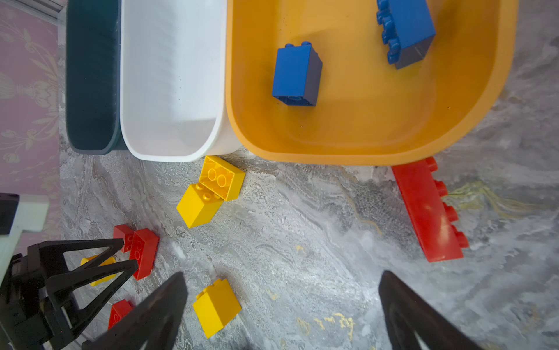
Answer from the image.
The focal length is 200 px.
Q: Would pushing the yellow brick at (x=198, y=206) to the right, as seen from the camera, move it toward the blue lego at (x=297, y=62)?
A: yes
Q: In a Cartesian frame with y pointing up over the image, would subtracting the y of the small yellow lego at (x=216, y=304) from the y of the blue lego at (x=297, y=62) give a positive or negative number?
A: positive
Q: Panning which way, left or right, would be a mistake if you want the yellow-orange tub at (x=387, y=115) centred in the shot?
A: left
